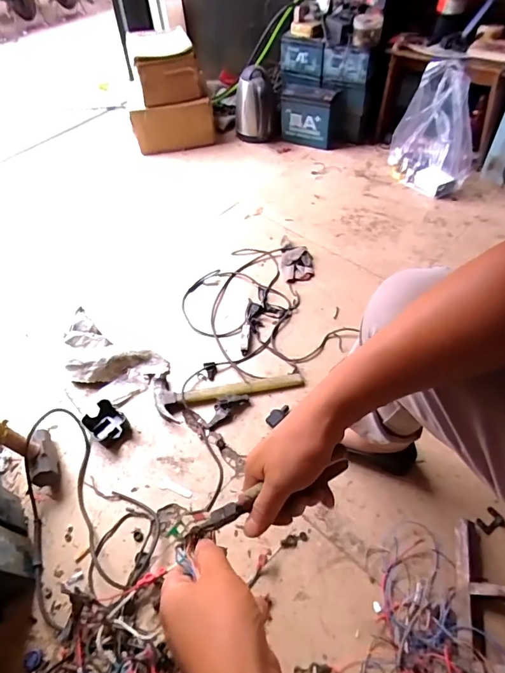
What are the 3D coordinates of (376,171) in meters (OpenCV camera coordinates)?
(0.423, -0.562, 1.420)

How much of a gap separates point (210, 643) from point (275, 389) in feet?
2.19

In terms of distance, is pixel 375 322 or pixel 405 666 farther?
pixel 405 666

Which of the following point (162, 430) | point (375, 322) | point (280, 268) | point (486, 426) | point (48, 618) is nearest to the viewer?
point (486, 426)

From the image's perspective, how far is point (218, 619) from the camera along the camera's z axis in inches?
10.05

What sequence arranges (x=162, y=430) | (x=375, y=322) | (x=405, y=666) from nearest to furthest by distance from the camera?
1. (x=375, y=322)
2. (x=405, y=666)
3. (x=162, y=430)

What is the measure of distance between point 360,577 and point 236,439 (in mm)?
326

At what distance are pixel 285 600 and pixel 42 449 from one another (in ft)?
1.71

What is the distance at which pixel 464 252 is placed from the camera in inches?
45.38

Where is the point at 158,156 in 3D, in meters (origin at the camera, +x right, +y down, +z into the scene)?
(-0.342, -0.656, 1.524)

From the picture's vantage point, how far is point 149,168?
1.54m

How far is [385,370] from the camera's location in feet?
1.11

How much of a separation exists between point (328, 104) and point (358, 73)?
4.87 inches

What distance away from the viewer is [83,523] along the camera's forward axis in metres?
0.77

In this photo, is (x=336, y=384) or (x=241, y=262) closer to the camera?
(x=336, y=384)

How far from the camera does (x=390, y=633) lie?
63.9 centimetres

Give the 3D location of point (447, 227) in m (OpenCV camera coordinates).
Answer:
(0.568, -0.318, 1.216)

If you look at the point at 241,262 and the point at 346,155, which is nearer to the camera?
the point at 241,262

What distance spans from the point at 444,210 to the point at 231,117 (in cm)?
86.9

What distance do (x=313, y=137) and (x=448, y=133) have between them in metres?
0.47

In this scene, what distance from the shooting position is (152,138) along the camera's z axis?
1503mm

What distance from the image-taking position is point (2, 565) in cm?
64.6

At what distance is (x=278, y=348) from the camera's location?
0.98 metres
